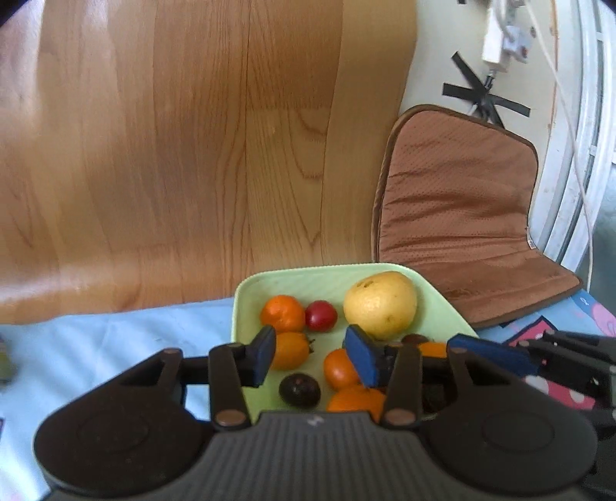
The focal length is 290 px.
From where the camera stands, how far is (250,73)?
0.22 meters

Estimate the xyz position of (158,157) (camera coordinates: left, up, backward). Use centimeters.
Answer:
(15.6, 10.8, -24.3)

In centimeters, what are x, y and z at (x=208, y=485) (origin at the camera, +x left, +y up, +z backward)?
(1.9, -3.9, -3.7)

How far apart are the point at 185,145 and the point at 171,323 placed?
7.00 inches

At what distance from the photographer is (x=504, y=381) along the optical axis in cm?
6.7

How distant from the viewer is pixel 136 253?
0.961ft

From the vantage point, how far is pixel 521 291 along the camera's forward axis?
12.01 inches

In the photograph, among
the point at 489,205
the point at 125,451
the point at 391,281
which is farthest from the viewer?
the point at 489,205

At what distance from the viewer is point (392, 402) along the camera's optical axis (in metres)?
0.07

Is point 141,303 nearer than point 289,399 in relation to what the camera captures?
No

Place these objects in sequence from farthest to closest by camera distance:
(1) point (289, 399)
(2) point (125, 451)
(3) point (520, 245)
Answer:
1. (3) point (520, 245)
2. (1) point (289, 399)
3. (2) point (125, 451)

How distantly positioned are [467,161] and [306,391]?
0.36m

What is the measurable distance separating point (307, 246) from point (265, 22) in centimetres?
26.7

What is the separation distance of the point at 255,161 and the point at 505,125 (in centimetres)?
40.4

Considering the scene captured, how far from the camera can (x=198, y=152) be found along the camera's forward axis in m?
0.26

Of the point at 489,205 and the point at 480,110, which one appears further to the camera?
the point at 489,205

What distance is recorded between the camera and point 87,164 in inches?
8.50

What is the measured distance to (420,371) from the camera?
8.1cm

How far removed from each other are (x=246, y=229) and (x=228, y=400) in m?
0.28

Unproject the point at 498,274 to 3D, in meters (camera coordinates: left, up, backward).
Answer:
(-0.259, -0.014, -0.347)

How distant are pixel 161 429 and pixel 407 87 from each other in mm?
376

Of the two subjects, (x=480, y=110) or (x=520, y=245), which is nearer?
(x=480, y=110)

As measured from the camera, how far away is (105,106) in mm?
190
